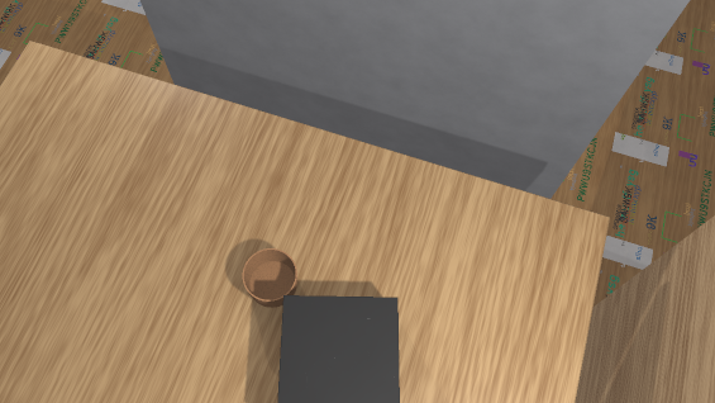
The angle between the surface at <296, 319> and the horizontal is 0 degrees.
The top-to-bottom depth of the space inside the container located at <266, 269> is 4.0 centimeters.
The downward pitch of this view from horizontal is 67 degrees.
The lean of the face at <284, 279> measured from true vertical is 90 degrees.
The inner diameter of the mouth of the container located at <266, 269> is 6.5 centimeters.
